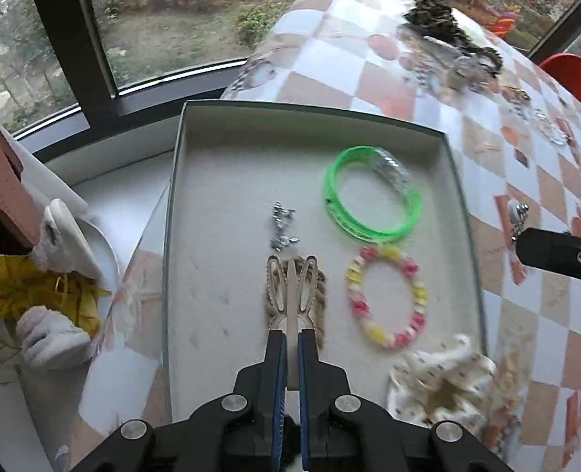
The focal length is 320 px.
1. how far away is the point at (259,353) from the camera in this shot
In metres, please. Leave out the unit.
0.191
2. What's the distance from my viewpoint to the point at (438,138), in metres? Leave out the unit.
0.245
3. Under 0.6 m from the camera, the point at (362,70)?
Yes
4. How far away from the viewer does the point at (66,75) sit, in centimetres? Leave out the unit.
46.4
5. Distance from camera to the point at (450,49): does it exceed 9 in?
Yes
